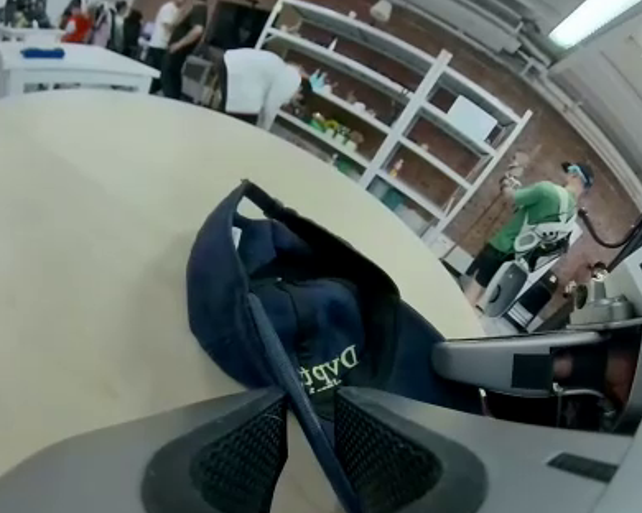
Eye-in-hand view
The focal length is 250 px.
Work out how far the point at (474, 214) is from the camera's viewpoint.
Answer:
Somewhere near 290.4cm.
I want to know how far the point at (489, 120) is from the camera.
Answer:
Looks like 203.4cm.
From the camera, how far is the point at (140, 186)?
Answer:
The camera is 24.1cm from the point at (140, 186).
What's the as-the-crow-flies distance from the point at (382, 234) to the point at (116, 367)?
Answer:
About 47.3cm apart.
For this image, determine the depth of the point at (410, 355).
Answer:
The depth is 17.4cm.
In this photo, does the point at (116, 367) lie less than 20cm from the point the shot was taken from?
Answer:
yes
